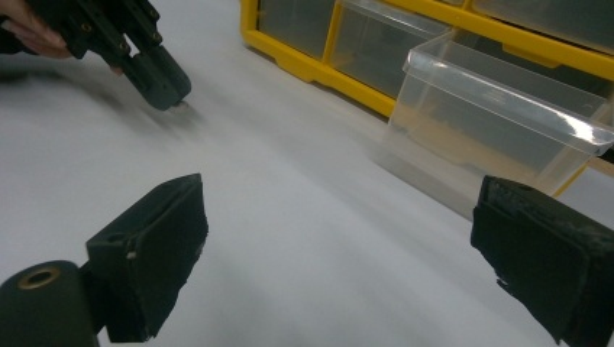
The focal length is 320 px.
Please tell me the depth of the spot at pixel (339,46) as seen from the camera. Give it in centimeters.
approximately 34.1 cm
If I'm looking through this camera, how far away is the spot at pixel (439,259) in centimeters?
approximately 20.6 cm
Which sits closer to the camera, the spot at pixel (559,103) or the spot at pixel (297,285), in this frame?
the spot at pixel (297,285)
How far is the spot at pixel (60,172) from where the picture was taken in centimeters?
approximately 20.5 cm
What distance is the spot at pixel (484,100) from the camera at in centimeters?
approximately 18.2 cm
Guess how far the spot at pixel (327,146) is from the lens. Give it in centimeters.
approximately 28.2 cm
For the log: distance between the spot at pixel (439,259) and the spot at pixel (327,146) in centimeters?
approximately 13.0 cm
